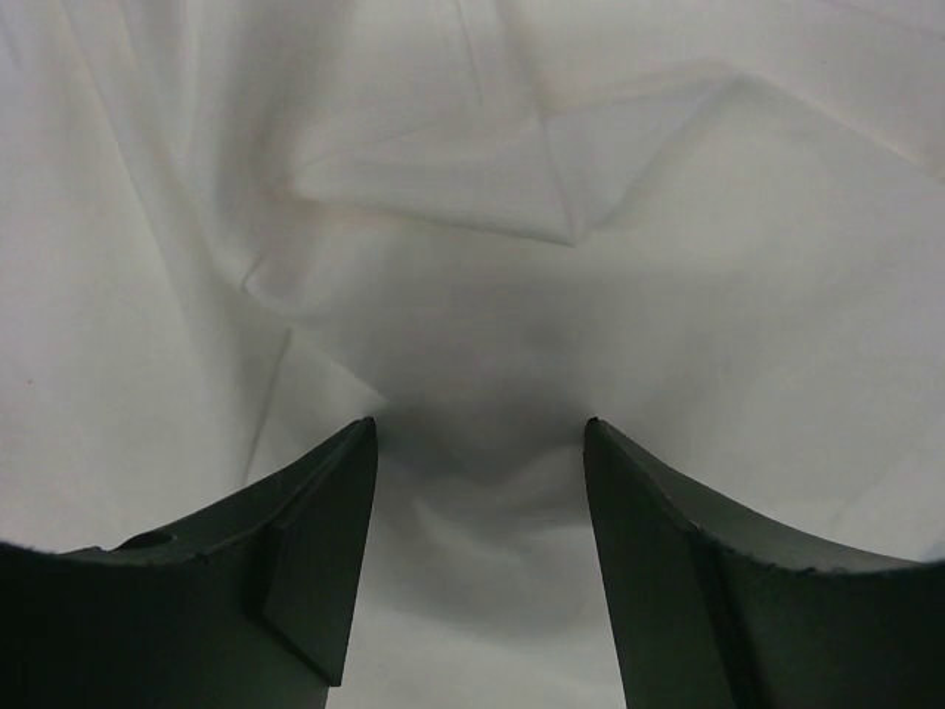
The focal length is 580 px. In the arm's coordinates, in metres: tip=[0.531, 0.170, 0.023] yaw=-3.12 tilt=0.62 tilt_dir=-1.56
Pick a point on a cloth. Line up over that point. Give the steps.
Cloth: at (480, 225)
Where the gripper would land: (478, 424)
Error right in the image ≈ 0.001 m
Error up in the image ≈ 0.052 m
Image right, in the arm's axes = (cos(yaw), sin(yaw)) = (cos(-3.12), sin(-3.12)) = (-1.000, -0.022)
Image up, in the arm's axes = (-sin(yaw), cos(yaw)) = (0.022, -1.000)
Move = error right · image right + error up · image up = 0.001 · (-1.000, -0.022) + 0.052 · (0.022, -1.000) = (0.000, -0.052) m
Target = tip + move = (0.531, 0.170) + (0.000, -0.052) = (0.531, 0.118) m
Distance to move = √(0.000² + (-0.052)²) = 0.052 m
Already lined up (within 0.02 m)? 0.052 ≥ 0.02, so no
